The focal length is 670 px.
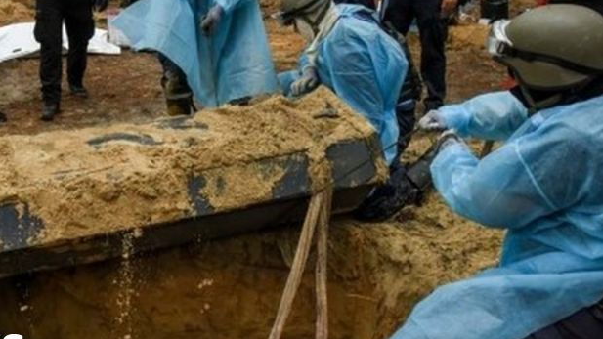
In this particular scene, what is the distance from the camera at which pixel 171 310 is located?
148 inches

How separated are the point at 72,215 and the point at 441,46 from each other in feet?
11.0

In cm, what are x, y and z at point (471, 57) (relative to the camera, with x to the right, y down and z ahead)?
(198, -133, 809)

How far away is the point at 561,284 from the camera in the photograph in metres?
2.22

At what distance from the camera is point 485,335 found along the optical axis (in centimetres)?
224

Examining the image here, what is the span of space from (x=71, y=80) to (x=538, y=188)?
4875 millimetres

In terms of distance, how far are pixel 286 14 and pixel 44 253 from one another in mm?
1839

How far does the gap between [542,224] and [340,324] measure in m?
1.81

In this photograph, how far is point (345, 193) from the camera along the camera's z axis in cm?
337

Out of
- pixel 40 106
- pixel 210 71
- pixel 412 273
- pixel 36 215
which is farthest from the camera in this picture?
pixel 40 106

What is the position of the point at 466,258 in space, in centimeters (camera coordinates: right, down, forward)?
(82, 44, 349)

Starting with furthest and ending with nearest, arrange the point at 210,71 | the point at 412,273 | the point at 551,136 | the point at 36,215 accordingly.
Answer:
the point at 210,71
the point at 412,273
the point at 36,215
the point at 551,136

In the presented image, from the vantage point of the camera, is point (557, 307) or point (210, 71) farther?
point (210, 71)

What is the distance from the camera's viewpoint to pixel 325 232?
318 centimetres

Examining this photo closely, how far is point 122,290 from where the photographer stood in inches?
140

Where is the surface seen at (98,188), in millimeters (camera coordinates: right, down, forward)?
(-896, 83, 2909)

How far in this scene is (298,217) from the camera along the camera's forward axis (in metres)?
3.45

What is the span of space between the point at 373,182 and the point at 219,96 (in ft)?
5.29

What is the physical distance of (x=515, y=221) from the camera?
2305 millimetres

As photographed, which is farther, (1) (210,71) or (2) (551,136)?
(1) (210,71)

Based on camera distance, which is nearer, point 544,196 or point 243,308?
point 544,196

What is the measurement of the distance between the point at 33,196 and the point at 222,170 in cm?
85

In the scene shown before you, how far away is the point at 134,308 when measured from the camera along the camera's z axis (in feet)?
12.0
